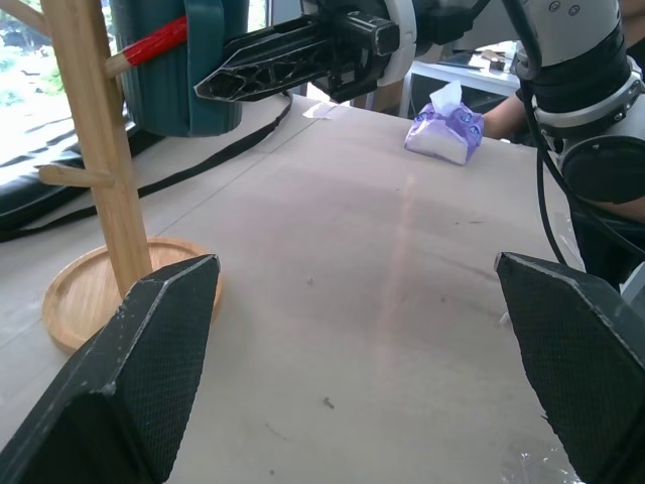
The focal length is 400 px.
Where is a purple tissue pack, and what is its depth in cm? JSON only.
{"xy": [443, 130], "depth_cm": 53.7}
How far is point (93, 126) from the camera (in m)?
0.208
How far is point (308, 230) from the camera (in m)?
0.400
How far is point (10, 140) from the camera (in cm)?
42.5
